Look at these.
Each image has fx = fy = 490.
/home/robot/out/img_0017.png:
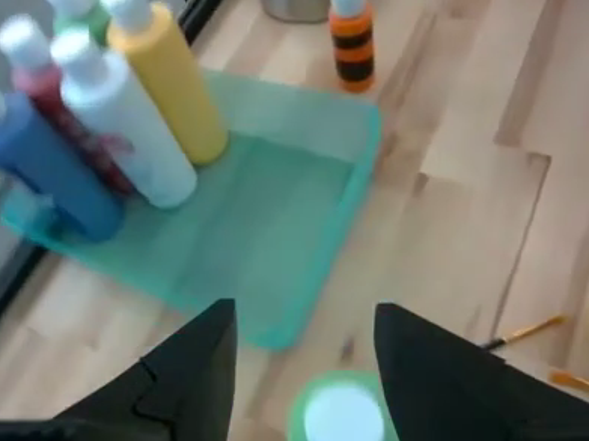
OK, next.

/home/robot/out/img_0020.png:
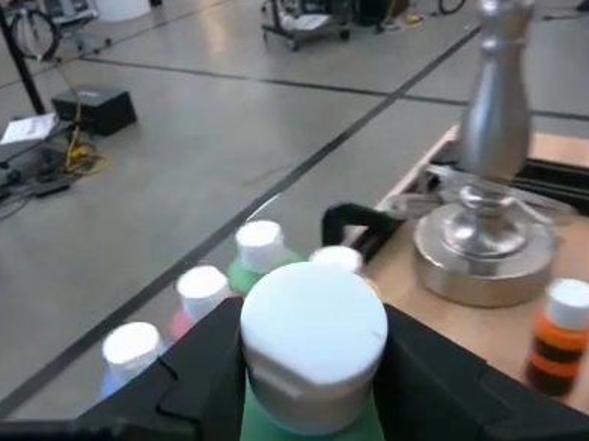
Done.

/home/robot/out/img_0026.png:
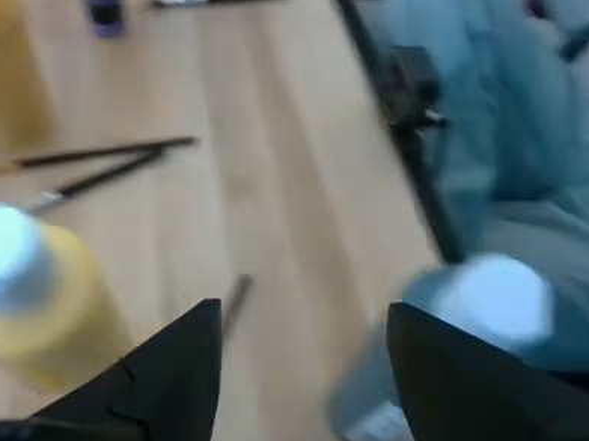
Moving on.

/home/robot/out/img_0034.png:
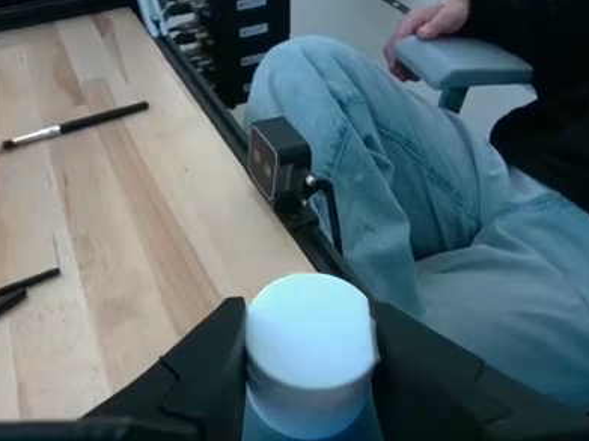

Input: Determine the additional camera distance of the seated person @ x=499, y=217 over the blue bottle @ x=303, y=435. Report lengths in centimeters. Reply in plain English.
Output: 49.5 centimetres behind.
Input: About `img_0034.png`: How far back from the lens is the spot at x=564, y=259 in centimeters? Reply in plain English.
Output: About 53.1 centimetres from the camera.
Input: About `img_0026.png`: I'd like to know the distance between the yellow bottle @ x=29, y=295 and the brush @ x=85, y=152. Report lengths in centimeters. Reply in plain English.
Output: Close to 23.1 centimetres.
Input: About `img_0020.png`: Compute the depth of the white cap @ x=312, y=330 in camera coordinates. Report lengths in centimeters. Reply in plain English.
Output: I'd say 8.0 centimetres.
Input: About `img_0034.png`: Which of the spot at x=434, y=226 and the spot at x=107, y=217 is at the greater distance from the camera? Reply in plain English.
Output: Looks like the spot at x=434, y=226.
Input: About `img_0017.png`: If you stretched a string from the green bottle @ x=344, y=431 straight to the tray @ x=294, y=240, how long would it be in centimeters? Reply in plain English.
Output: ~22.9 centimetres
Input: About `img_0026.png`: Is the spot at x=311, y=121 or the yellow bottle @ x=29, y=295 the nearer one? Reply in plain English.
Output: The yellow bottle @ x=29, y=295 is nearer.
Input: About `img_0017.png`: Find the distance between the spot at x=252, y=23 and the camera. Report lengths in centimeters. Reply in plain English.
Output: 51.7 centimetres, roughly.
